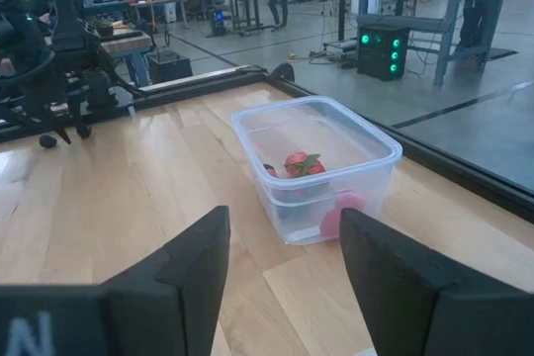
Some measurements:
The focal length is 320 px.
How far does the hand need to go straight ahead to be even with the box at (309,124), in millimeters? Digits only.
291
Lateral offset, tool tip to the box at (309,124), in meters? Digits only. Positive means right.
0.054
